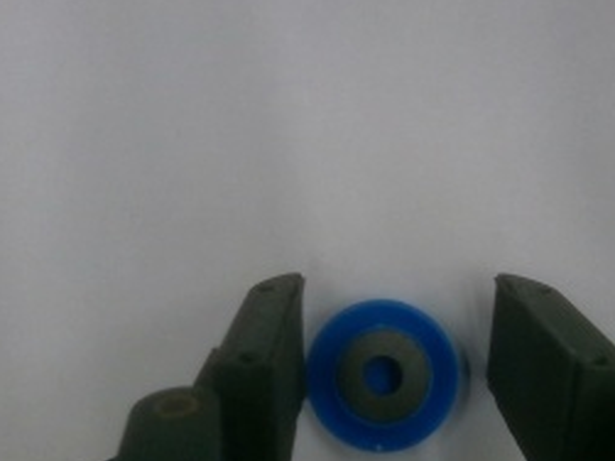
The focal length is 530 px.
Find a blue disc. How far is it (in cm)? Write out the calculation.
Pixel: (381, 359)
Edge pixels: (383, 300), (383, 449)
Apparent size = 449 - 300 = 149 px
True size ≈ 2.9 cm
Distance = focal length · true size / apparent size = 530 · 2.9 / 149 = 10.3 cm
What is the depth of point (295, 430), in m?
0.082
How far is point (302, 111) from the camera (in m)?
0.116
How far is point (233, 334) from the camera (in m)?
0.074
